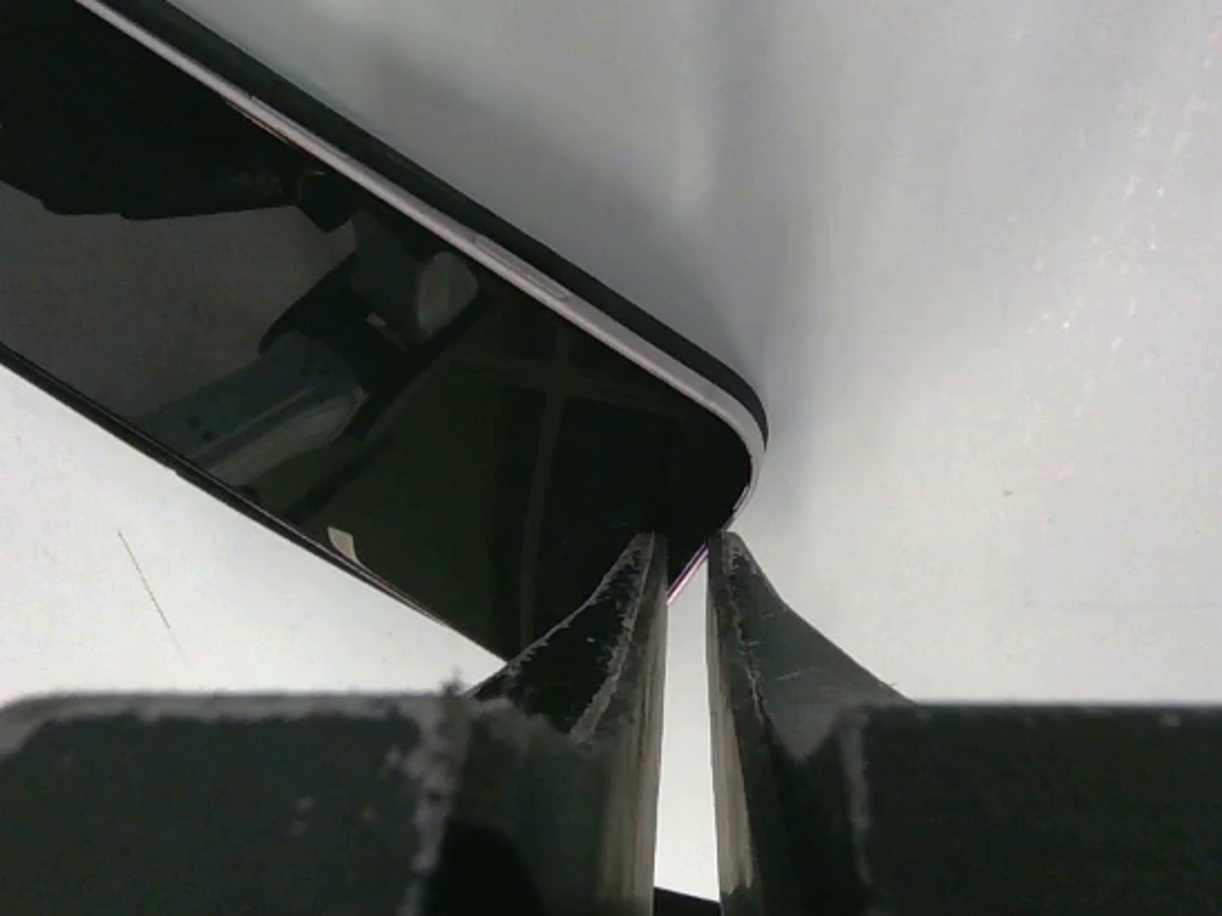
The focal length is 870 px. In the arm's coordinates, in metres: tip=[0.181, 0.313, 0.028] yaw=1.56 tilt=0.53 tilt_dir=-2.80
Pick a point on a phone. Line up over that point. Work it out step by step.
Phone: pixel (217, 269)
Spot straight below the gripper: (677, 527)
Offset right in the picture: about -0.079 m
Offset up in the picture: about 0.044 m
Picture right, in the arm's axes = (cos(yaw), sin(yaw)) = (cos(1.56), sin(1.56)) = (0.011, 1.000)
Picture up, in the arm's axes = (-sin(yaw), cos(yaw)) = (-1.000, 0.011)
Move = offset right * picture right + offset up * picture up = -0.079 * (0.011, 1.000) + 0.044 * (-1.000, 0.011) = (-0.045, -0.079) m
Target = tip + move = (0.181, 0.313) + (-0.045, -0.079) = (0.136, 0.234) m
Length of the move = sqrt((-0.045)^2 + (-0.079)^2) = 0.091 m
Already lined up (within 0.02 m)? 0.091 >= 0.02, so no
